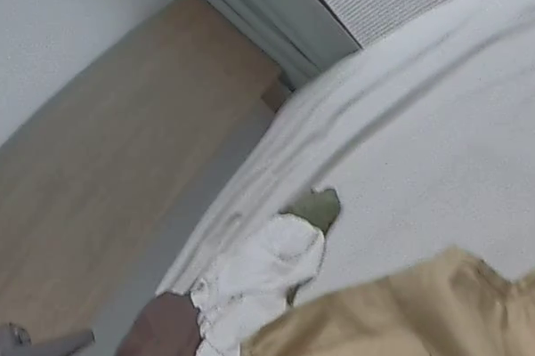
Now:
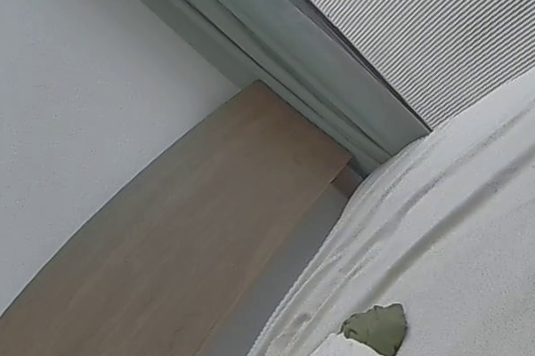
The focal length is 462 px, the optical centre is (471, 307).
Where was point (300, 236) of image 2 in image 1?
[229, 146]
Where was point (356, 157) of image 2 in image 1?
[286, 72]
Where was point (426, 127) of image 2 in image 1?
[358, 45]
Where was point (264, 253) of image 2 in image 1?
[194, 160]
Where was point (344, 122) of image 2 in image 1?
[277, 36]
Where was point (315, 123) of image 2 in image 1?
[248, 36]
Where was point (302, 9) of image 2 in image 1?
out of view
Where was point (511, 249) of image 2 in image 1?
[435, 138]
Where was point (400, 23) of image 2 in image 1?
out of view
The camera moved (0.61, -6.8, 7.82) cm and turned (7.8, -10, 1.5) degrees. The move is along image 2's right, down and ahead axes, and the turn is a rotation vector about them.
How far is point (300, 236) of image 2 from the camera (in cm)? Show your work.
Match in image 1: (229, 146)
Lens distortion: too large to triangulate
Depth by eye ≈ 125.0 cm
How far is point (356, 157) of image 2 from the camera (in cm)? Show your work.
Match in image 1: (286, 72)
Lens distortion: too large to triangulate
Depth by eye ≈ 139.7 cm
